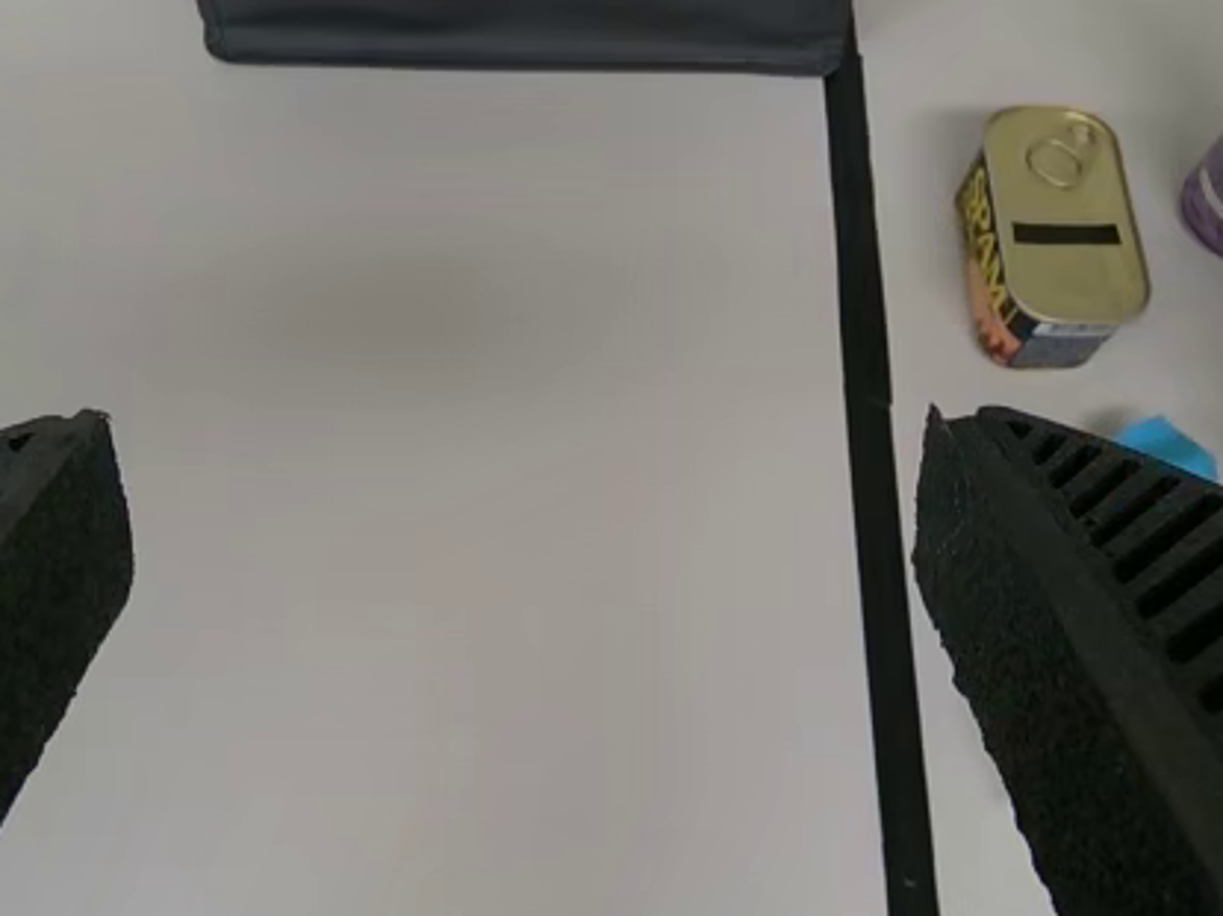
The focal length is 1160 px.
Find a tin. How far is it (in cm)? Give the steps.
Pixel: (1047, 216)
Opposite edges: (1032, 106), (1069, 365)
Span in pixels = sqrt((1069 - 1032)^2 + (365 - 106)^2) = 262 px
Physical span ≈ 11.0 cm
Depth = focal length * physical span / span in pixels = 1160 * 11.0 / 262 = 48.7 cm
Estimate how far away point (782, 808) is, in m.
0.408
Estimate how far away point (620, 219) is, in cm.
50.9
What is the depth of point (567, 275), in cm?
49.7
